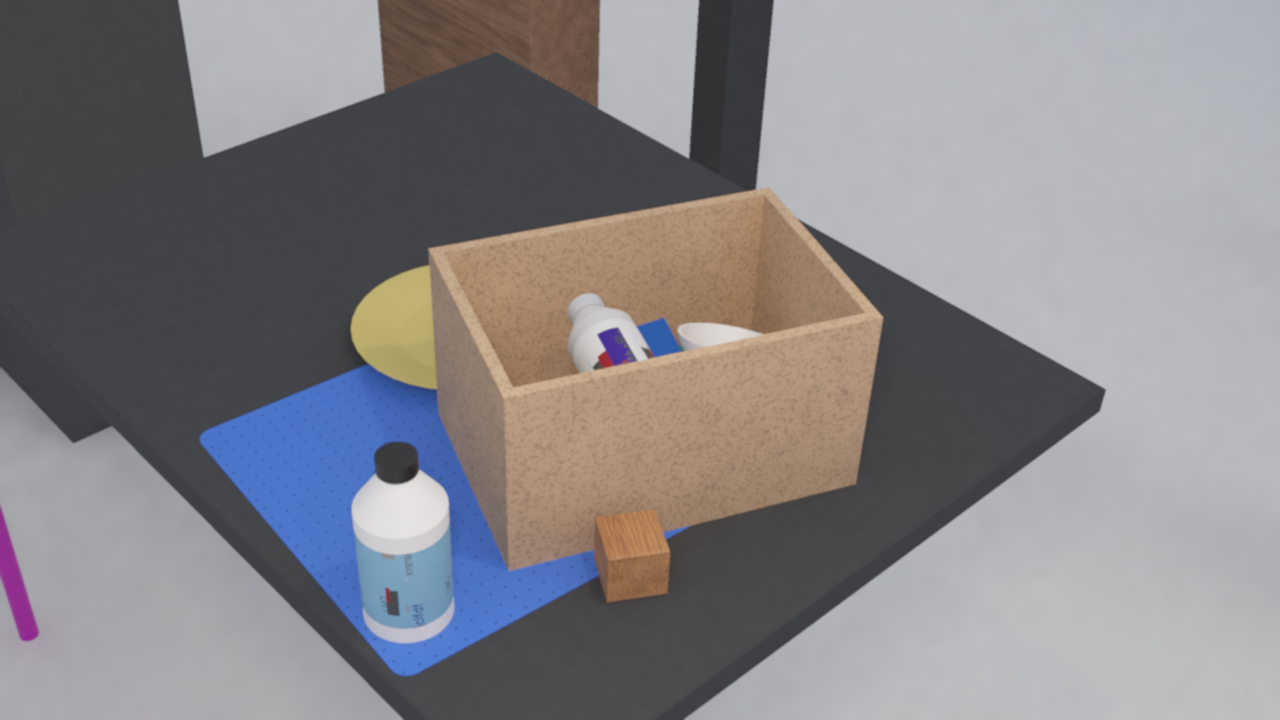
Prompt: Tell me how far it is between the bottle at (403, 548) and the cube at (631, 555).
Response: 17 cm.

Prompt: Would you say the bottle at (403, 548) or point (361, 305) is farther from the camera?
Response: Point (361, 305).

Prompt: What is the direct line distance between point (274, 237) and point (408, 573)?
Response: 57 cm.

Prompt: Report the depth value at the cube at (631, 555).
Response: 111 cm.

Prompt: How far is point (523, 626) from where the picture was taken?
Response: 111 cm.

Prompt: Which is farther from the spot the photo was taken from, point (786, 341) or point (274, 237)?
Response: Point (274, 237).

